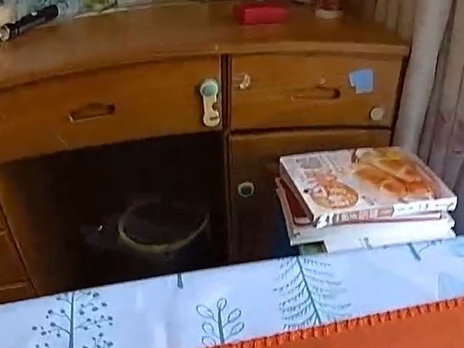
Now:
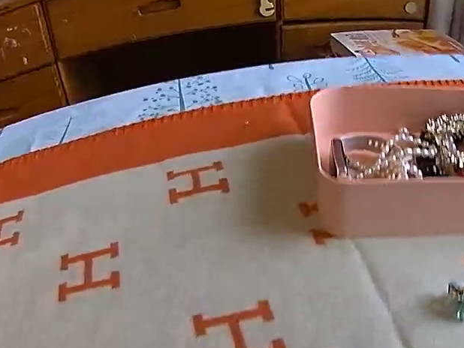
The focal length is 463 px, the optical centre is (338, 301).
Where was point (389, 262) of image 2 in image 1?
out of view
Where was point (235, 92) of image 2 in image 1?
[132, 332]
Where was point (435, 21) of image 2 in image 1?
[404, 129]
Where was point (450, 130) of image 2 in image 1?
out of view
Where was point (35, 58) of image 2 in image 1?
out of view
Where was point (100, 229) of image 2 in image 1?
out of view
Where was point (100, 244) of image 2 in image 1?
out of view
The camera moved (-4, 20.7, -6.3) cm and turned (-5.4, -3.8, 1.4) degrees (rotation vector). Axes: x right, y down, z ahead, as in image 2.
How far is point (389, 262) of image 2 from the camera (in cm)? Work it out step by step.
Same point in image 1: out of view, so can't triangulate
Estimated depth ≈ 28.6 cm
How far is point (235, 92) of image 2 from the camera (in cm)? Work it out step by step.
Same point in image 1: (132, 332)
Lens distortion: too large to triangulate
Estimated depth ≈ 42.0 cm
